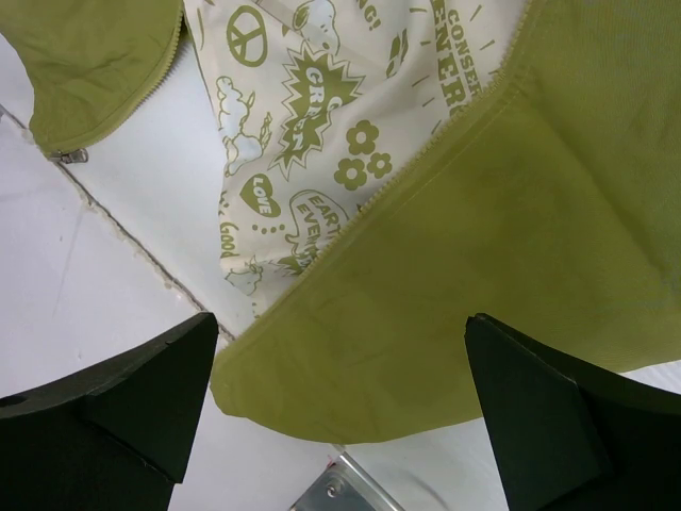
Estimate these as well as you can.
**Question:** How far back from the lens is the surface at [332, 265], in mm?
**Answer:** Around 231 millimeters.

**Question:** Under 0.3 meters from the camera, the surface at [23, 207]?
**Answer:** No.

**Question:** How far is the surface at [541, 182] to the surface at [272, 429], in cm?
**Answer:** Around 21.9 centimeters.

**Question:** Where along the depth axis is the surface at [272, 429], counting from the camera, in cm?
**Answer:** Around 27.5 centimeters.

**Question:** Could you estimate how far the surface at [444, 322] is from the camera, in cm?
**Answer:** Around 21.5 centimeters.

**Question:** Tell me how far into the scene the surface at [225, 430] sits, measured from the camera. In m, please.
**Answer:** Around 0.324 meters.

